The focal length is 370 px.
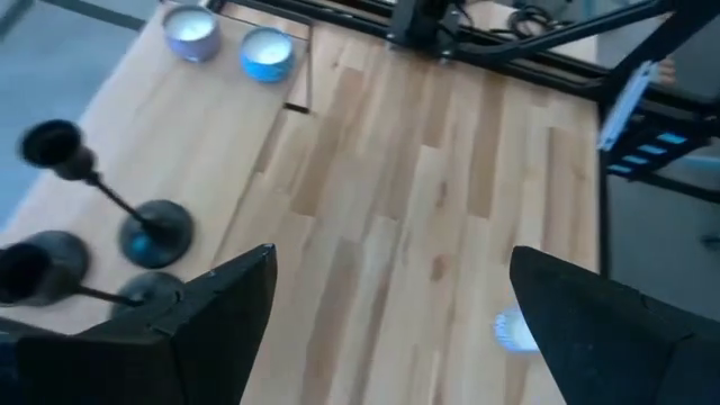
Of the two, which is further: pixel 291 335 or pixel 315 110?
pixel 315 110

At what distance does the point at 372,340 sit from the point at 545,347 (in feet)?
1.405

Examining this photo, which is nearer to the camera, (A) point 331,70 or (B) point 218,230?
(B) point 218,230

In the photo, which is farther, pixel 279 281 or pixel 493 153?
pixel 493 153

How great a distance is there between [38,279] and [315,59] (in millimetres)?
567

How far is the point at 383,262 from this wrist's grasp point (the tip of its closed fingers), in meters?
0.429

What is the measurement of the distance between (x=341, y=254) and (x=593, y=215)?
1.420ft

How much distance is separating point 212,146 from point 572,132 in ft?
2.050

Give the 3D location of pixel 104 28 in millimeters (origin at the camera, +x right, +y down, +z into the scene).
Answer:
(-1161, -797, 1621)

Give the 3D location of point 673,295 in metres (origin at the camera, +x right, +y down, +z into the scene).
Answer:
(1.346, 0.386, 1.560)

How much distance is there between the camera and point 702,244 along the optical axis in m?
1.680

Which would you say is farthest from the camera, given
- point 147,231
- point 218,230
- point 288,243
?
point 288,243

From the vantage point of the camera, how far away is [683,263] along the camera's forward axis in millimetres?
1627

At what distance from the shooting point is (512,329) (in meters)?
0.491

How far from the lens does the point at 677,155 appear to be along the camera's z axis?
0.769 metres

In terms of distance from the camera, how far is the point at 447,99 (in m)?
0.663

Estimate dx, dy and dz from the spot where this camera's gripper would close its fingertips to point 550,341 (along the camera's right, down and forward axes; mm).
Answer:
(36, 14, -21)

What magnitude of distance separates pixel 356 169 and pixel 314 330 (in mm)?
251

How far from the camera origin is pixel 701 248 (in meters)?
1.672

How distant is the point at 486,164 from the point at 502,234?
124 millimetres

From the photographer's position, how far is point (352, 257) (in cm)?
53.1

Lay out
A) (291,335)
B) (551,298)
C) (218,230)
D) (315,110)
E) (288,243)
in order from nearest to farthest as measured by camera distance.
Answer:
(551,298)
(218,230)
(291,335)
(288,243)
(315,110)

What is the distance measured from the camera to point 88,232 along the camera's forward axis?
0.349m

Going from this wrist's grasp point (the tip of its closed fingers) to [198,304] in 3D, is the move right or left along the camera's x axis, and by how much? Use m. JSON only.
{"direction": "left", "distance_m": 0.041}

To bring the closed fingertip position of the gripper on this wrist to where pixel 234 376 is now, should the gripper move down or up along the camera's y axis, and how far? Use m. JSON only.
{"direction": "down", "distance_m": 0.019}

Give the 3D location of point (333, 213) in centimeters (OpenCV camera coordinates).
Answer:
(-4.3, 1.1, 55.2)

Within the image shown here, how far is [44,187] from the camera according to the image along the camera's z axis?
14.12 inches
